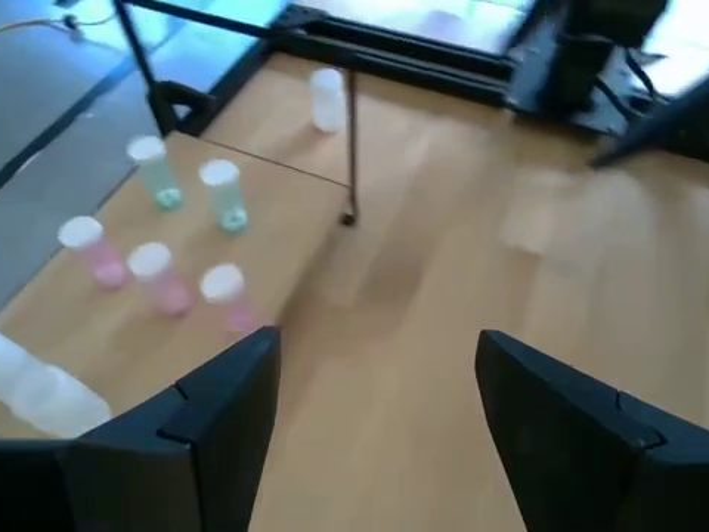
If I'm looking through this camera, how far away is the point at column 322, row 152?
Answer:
520 millimetres
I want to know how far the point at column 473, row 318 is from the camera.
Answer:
409 millimetres
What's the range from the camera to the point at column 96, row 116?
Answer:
1849 millimetres
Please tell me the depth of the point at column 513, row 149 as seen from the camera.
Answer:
528 millimetres
